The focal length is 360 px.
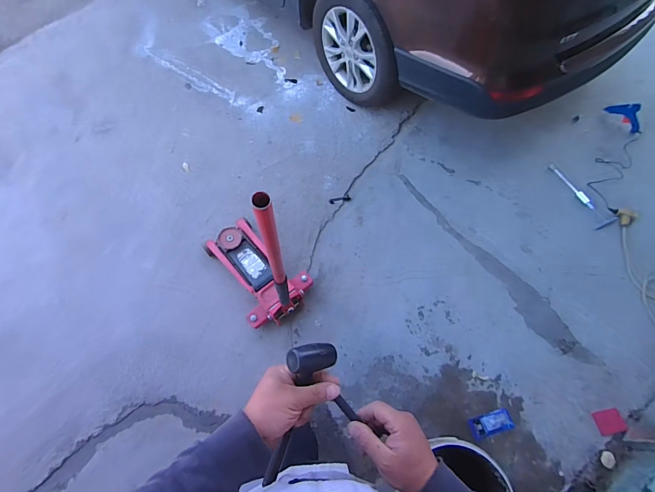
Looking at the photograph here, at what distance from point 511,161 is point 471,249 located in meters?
0.593

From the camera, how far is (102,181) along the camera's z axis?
2017 millimetres

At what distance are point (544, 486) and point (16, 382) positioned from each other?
88.45 inches

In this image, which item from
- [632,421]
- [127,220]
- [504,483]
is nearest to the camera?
[504,483]

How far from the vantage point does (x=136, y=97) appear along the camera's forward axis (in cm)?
225.4

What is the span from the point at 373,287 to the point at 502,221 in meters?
0.721

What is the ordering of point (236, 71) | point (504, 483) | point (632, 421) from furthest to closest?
1. point (236, 71)
2. point (632, 421)
3. point (504, 483)

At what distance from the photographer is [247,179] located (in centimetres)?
195.0

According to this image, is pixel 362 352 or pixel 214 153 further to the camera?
pixel 214 153

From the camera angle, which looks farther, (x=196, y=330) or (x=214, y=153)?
(x=214, y=153)

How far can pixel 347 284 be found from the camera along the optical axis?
167.2 centimetres

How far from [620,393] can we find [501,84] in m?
1.319

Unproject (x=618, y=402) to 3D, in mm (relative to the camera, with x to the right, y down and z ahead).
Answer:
(1092, 588, 1339)

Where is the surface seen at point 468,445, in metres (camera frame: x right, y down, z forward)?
(0.401, 0.565, 1.013)

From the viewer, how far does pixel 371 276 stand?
1673 millimetres

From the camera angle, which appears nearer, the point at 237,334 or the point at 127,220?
the point at 237,334

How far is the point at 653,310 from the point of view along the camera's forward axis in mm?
1518

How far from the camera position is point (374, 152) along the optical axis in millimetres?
2043

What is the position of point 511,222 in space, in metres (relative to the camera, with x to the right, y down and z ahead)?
(0.899, -0.116, 1.740)

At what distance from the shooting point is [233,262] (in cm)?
162.6

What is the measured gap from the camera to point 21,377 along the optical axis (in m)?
1.664

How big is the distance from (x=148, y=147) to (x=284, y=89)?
2.981 feet
